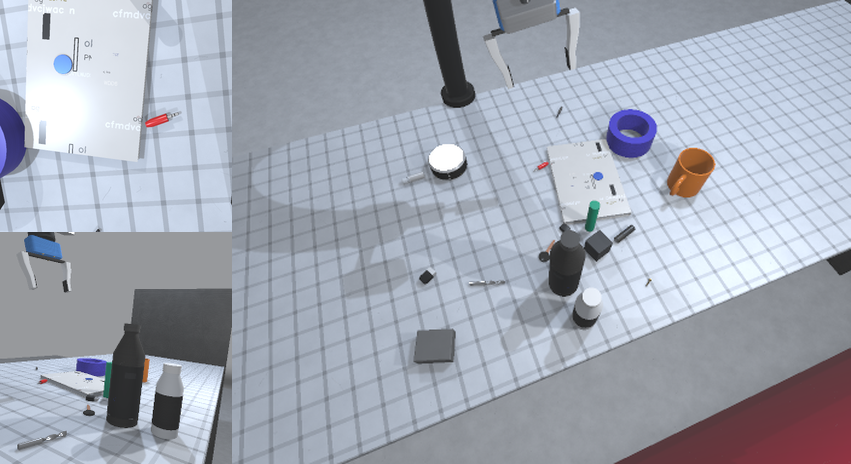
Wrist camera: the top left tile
the plug at (159, 120) sideways correction	0.032 metres right
the book at (95, 79) along-axis distance ahead of gripper	0.253 metres
fingertip plane to the plug at (159, 120)	0.233 metres
the coin at (63, 64) along-axis offset from the fingertips	0.261 metres
